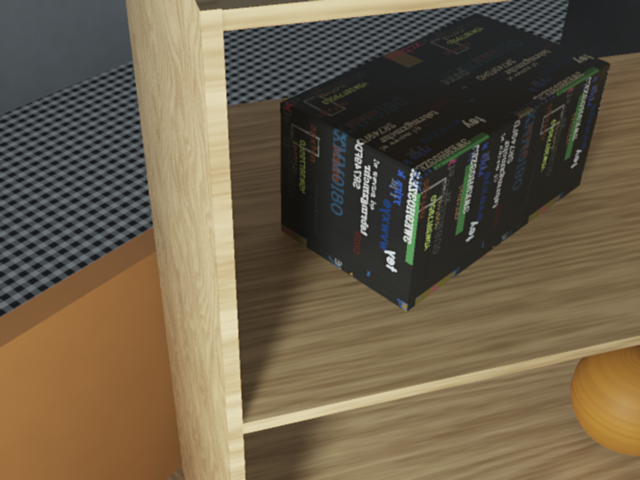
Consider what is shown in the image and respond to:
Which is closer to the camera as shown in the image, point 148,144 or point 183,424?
point 148,144

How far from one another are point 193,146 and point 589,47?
0.761 meters

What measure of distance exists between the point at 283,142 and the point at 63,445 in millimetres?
284

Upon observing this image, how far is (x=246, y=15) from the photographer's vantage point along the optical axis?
0.206 meters

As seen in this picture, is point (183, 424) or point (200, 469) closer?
point (200, 469)

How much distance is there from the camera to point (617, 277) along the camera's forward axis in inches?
14.27

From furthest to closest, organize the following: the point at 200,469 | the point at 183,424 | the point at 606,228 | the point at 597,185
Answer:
the point at 183,424, the point at 200,469, the point at 597,185, the point at 606,228

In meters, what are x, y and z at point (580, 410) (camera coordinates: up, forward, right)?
(-0.092, 0.463, 0.141)

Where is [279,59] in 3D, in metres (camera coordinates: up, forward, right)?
(0.576, 2.733, -0.129)

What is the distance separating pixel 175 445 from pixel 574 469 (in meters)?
0.296

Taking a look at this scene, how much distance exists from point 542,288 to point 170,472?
1.259ft

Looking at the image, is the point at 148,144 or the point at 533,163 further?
the point at 148,144

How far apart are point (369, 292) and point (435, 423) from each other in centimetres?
16.8

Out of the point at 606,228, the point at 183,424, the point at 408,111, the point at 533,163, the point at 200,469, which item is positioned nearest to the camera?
the point at 408,111

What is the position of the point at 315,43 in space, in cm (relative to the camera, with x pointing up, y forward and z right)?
(64.9, 283.1, -1.5)

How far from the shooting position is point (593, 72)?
1.206ft

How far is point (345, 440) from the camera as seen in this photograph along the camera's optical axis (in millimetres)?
479

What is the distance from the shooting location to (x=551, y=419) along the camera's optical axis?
0.494 metres

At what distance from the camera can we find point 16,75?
7.889 ft

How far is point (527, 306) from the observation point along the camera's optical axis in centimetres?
34.7

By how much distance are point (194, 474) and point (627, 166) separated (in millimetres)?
305

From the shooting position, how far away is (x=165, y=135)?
336 millimetres

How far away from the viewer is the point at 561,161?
385mm
